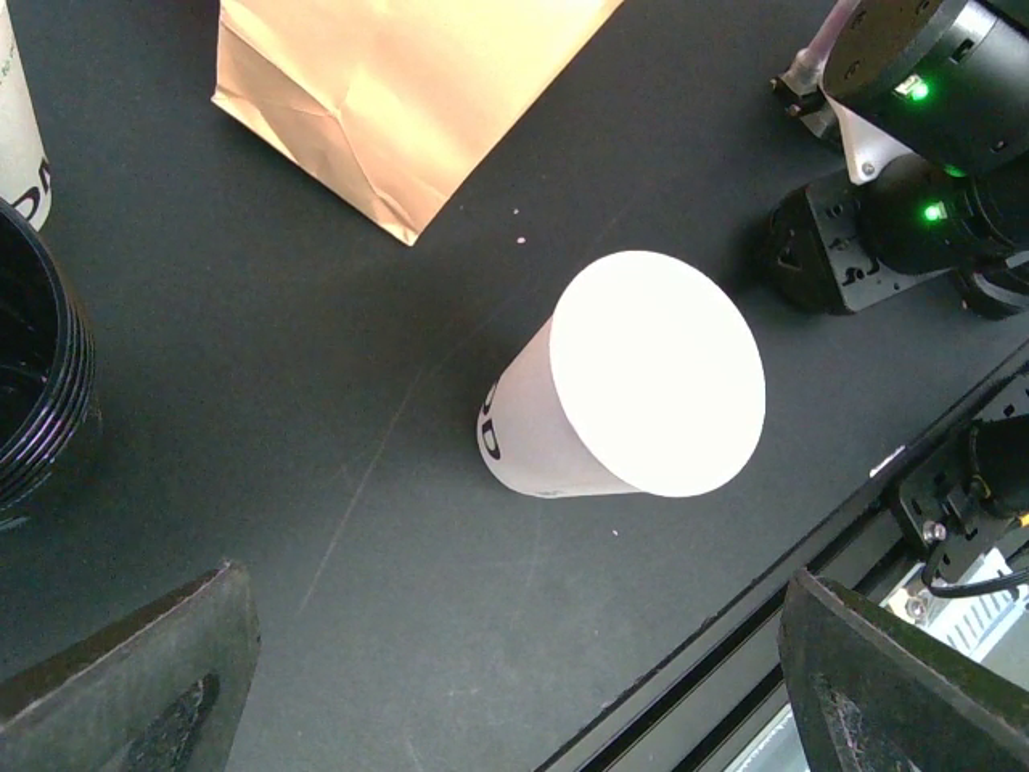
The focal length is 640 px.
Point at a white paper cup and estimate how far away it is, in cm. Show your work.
Position in the image: (634, 394)
Opposite edges: (621, 253), (621, 492)
Size in the image = 492 - 253 = 239 px
True size ≈ 8.4 cm
Distance from the camera = focal length · true size / size in the image = 640 · 8.4 / 239 = 22.5 cm
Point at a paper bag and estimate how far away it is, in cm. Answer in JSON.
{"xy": [388, 97], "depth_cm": 23.8}
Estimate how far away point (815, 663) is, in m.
0.084
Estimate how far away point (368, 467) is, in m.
0.279
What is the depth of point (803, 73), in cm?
45.2
